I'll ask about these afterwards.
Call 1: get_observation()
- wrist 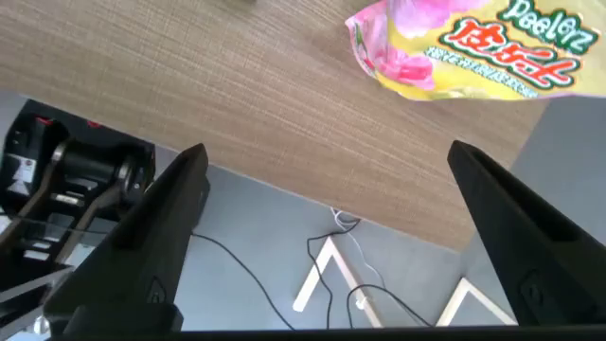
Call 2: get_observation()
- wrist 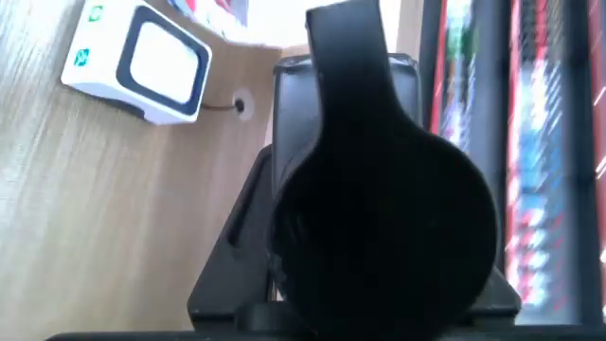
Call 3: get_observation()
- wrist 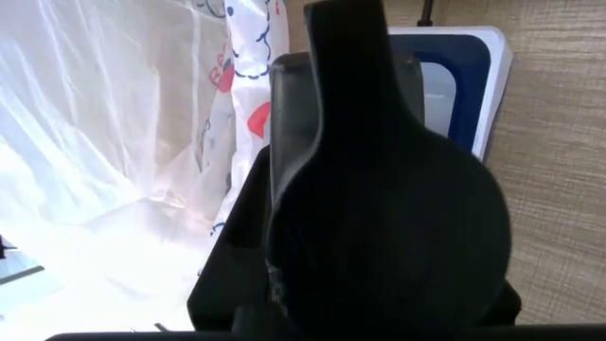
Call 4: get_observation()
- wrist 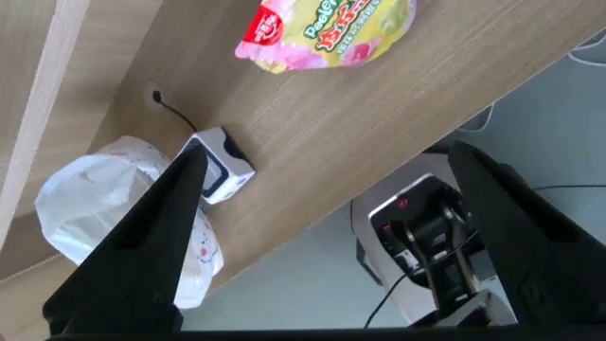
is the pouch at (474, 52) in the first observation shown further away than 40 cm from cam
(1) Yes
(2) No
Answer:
(2)
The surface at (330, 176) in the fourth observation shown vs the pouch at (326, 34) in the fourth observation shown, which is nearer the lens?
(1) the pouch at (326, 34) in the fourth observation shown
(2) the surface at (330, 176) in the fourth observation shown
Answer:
(1)
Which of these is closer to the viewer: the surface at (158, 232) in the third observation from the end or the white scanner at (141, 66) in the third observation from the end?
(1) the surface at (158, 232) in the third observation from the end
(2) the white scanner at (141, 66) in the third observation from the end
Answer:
(2)
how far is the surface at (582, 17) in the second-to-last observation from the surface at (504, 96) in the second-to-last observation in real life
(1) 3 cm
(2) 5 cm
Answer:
(2)
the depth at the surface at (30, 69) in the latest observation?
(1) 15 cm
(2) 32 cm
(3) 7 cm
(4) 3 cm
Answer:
(2)
